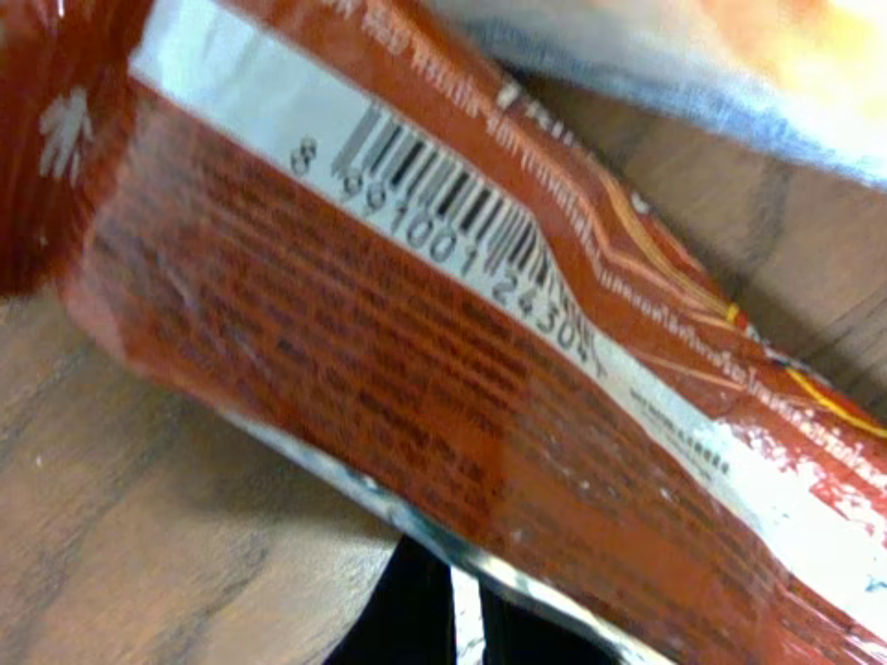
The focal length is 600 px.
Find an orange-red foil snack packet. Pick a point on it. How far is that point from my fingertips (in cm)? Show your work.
Where the fingertips would meet: pixel (444, 550), depth: about 9.5 cm
Orange-red foil snack packet: pixel (316, 222), depth: about 7.0 cm
Ahead = object depth - fingertip depth = 7.0 - 9.5 = -2.5 cm
Right of the fingertips: about -1.5 cm
Down from the fingertips: about -4.7 cm
Straight-line distance = sqrt(ahead^2 + right^2 + down^2) = sqrt((-2.5)^2 + (-1.5)^2 + (-4.7)^2) = 5.5 cm
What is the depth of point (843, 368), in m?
0.090
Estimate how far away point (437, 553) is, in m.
0.073
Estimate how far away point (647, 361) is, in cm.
7.8
